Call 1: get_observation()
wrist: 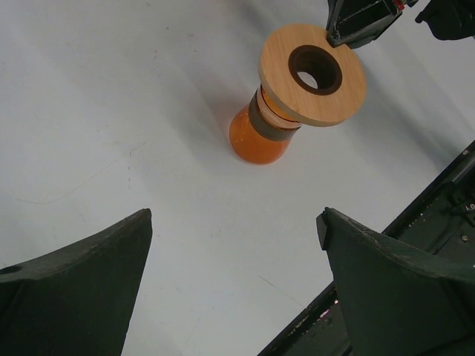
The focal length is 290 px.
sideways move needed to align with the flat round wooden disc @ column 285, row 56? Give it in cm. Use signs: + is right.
5.0
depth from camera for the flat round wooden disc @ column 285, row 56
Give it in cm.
29.9
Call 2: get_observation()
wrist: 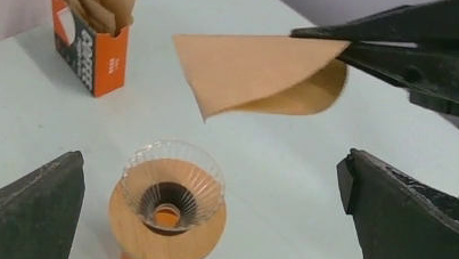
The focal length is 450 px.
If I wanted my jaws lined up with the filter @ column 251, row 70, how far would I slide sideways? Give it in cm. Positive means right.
1.8
